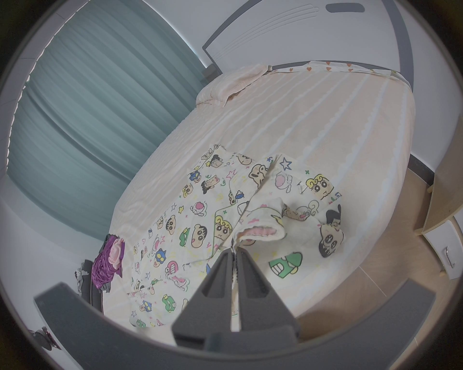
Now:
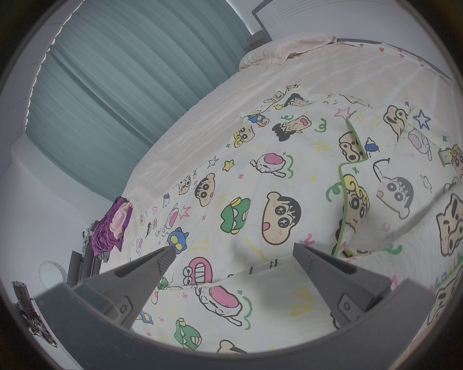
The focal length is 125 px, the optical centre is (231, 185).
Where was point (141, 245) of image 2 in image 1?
[138, 266]
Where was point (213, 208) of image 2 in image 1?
[175, 234]
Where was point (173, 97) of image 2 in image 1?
[142, 134]
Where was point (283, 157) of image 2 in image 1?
[203, 204]
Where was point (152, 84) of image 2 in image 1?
[122, 124]
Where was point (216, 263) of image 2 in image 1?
[179, 261]
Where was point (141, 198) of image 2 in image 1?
[130, 234]
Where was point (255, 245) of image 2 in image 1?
[190, 249]
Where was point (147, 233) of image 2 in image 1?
[142, 257]
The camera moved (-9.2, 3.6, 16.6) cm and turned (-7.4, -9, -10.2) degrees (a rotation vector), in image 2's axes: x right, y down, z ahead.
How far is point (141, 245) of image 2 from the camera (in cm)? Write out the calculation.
In image 1: (138, 266)
Lens distortion: too large to triangulate
Depth ≈ 24.9 cm
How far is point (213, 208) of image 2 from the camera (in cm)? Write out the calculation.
In image 1: (175, 234)
Lens distortion: too large to triangulate
Depth ≈ 18.0 cm
